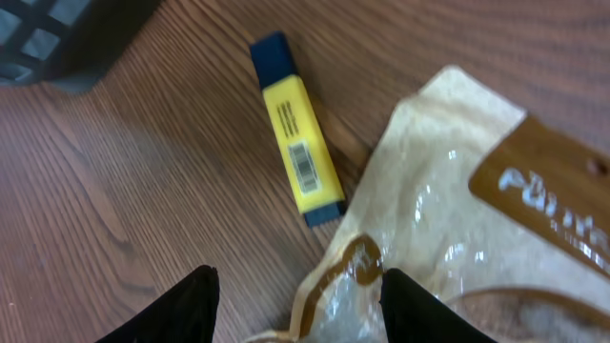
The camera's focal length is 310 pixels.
Question: Give your best guess for how wide the highlighter is. No need to be exact. Tell me briefly.
Answer: Best guess: 1 inch.

Question: Report the depth value at the highlighter. No need to be exact. Tell me briefly.
Answer: The depth is 7 inches.

